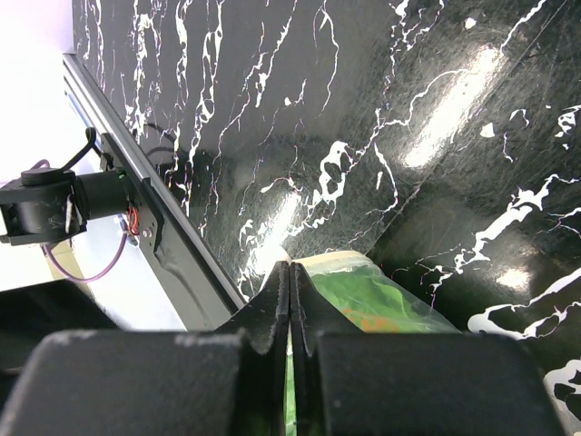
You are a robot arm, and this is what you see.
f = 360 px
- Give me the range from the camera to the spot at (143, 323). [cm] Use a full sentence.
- The spot at (143, 323) lies at roughly 63.6 cm from the camera.
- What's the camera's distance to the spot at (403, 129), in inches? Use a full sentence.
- From where the picture was taken, the spot at (403, 129) is about 7.6 in away.
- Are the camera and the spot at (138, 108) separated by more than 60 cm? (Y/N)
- N
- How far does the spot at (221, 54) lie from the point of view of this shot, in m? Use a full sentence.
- From the lens, the spot at (221, 54) is about 0.295 m away.
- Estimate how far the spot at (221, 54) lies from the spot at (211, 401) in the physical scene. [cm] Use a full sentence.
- The distance from the spot at (211, 401) to the spot at (221, 54) is 30.6 cm.
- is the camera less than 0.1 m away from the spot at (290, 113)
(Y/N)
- N
